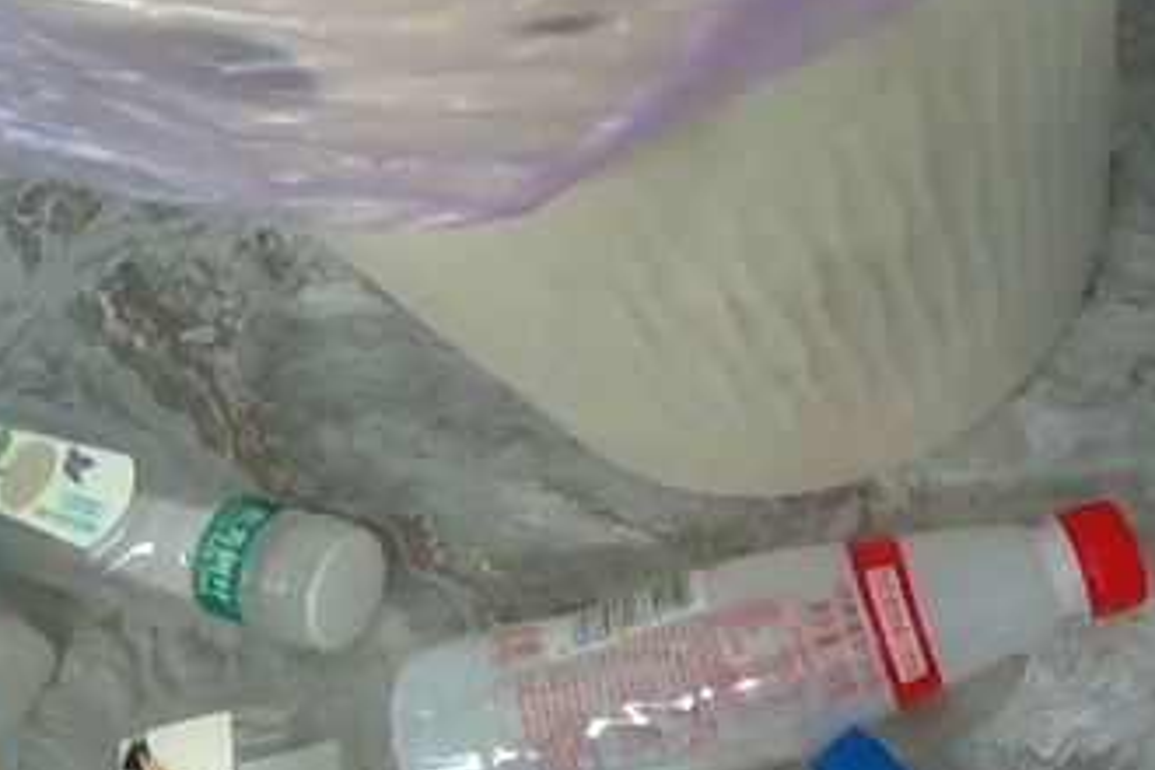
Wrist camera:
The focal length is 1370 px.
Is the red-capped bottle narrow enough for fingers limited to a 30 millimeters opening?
No
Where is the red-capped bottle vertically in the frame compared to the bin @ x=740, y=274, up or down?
Down
